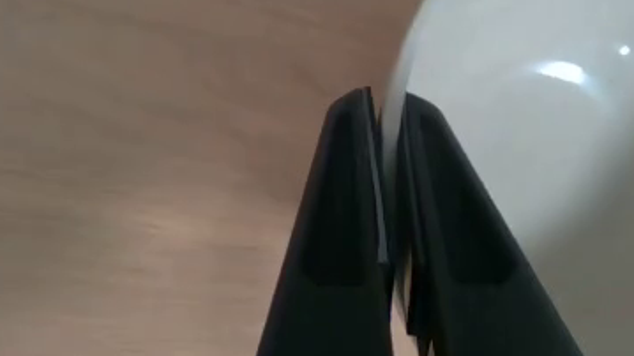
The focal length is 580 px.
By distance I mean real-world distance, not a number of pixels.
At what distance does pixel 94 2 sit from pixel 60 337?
9.4 cm

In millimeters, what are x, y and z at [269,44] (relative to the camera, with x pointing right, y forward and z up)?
(-15, 182, 43)

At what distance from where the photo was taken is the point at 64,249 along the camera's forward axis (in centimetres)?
15.6

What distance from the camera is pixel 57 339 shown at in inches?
6.01

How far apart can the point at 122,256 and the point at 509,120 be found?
114 millimetres

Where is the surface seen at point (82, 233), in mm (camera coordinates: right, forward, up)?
(-63, 158, -15)

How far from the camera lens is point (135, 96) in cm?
16.8

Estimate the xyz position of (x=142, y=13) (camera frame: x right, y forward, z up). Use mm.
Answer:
(-52, 172, 50)

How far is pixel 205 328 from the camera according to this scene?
0.534 feet

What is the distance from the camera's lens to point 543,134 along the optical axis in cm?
16.4

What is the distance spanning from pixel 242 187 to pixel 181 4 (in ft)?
0.20

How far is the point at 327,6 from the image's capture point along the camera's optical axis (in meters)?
0.19

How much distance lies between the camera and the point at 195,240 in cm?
16.6

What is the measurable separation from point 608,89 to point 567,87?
0.01 meters

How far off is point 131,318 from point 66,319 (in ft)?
0.05

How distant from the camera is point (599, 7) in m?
0.15

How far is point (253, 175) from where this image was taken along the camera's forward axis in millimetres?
173
